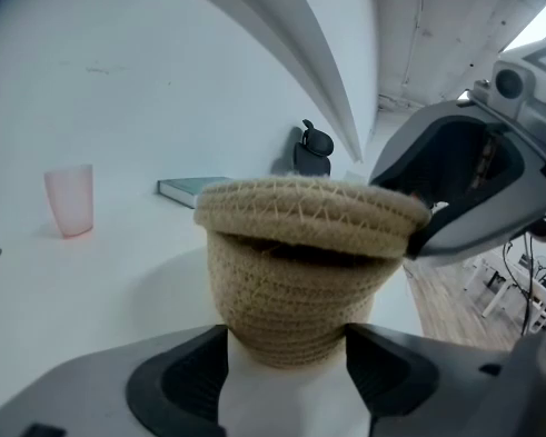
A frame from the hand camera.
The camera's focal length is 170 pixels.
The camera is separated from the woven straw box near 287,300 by 6.2 cm.
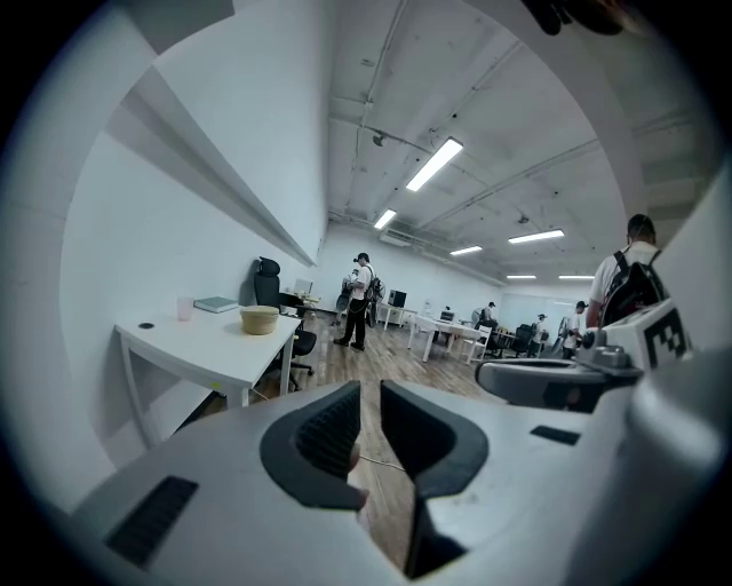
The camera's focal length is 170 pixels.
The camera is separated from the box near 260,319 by 69.0 cm.
